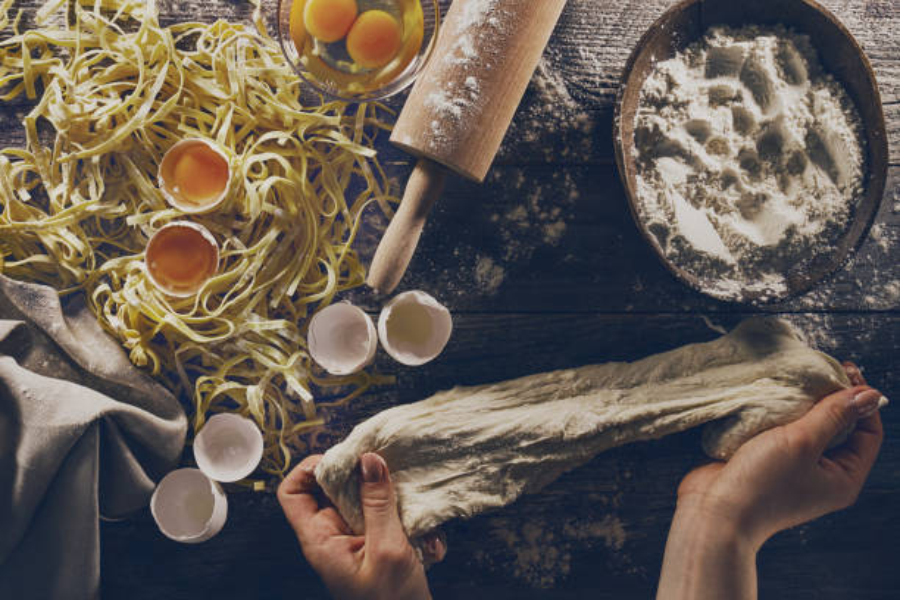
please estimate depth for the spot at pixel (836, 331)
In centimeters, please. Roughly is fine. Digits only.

48

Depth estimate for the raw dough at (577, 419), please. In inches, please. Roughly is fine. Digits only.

18

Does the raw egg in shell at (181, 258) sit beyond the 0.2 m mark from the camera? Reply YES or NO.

YES

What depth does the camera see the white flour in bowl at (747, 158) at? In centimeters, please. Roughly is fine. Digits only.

44

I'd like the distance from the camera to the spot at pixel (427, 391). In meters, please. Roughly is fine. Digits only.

0.48

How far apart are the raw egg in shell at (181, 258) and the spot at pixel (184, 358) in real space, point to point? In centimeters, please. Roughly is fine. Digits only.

6

